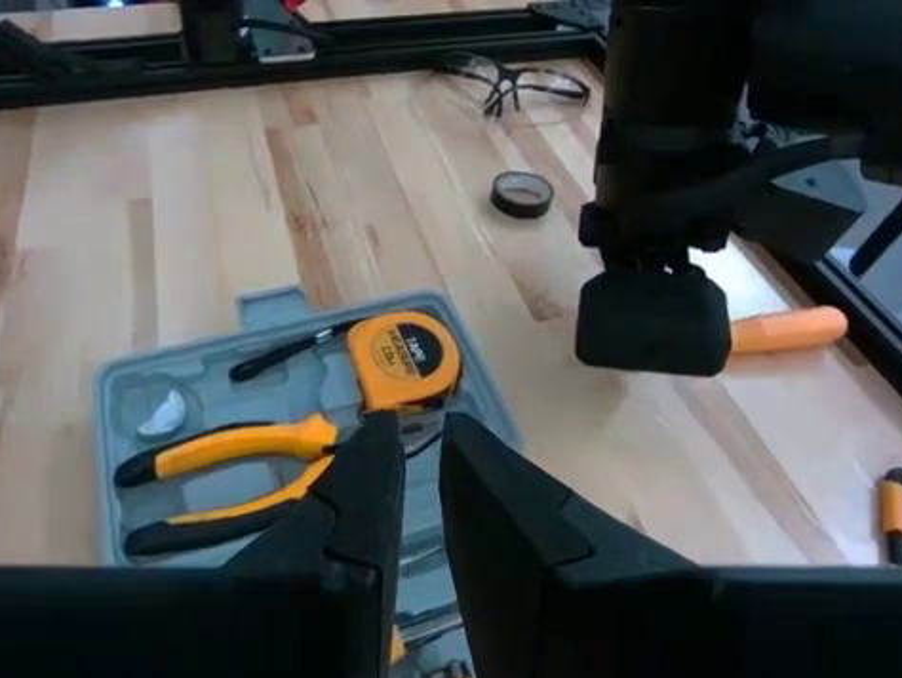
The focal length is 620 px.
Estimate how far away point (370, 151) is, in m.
0.509
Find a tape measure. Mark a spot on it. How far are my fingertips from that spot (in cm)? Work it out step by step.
Where the fingertips would meet: at (440, 449), depth ≈ 10.9 cm
Tape measure: at (404, 351), depth ≈ 34.5 cm
Ahead = object depth - fingertip depth = 34.5 - 10.9 = 23.6 cm
Right of the fingertips ≈ 0.3 cm
Down from the fingertips ≈ -1.4 cm
Total distance = √(ahead² + right² + down²) = √(23.6² + 0.3² + (-1.4)²) = 23.6 cm
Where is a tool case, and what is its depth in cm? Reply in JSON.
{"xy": [307, 387], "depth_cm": 34.4}
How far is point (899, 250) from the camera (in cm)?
141.5
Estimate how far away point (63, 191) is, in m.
0.461
